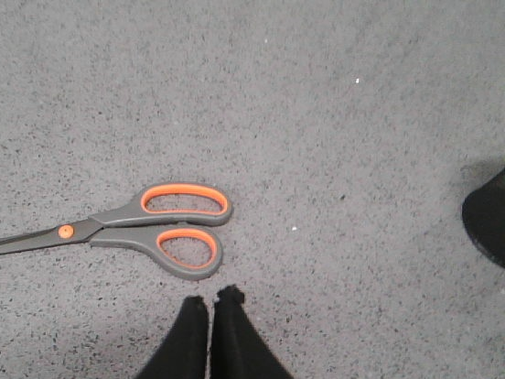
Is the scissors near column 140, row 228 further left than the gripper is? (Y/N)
Y
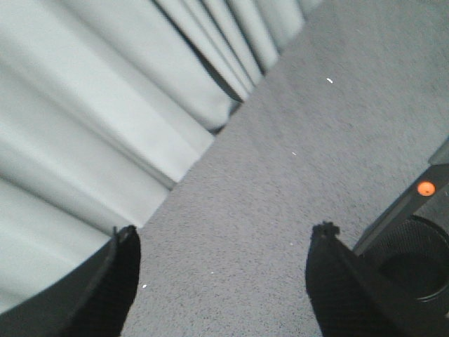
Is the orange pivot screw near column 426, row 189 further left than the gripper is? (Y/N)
N
